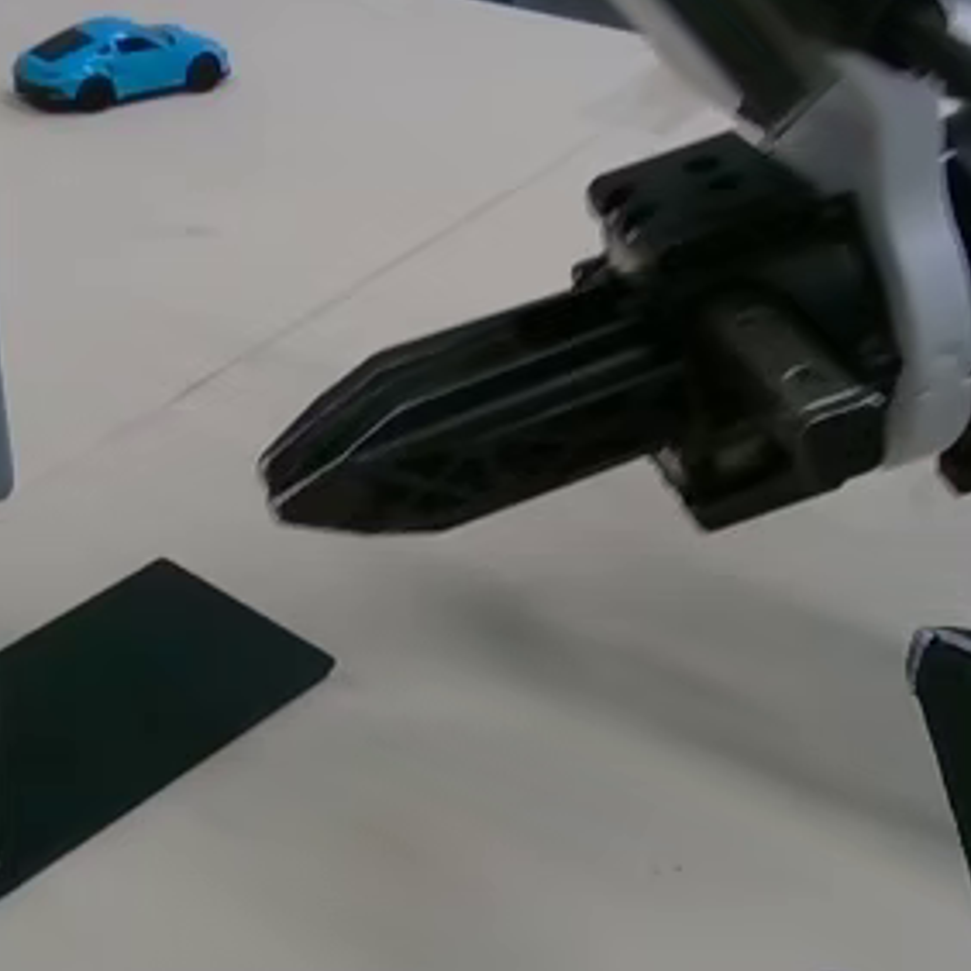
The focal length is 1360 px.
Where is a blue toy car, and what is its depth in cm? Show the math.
Pixel: (111, 60)
Opposite edges: (15, 63), (228, 63)
Apparent span = 228 - 15 = 213 px
Actual span ≈ 9.7 cm
Distance = focal length × actual span / apparent span = 1360 × 9.7 / 213 = 61.9 cm
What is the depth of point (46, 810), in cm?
25.7
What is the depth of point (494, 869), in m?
0.25
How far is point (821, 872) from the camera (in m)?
0.25
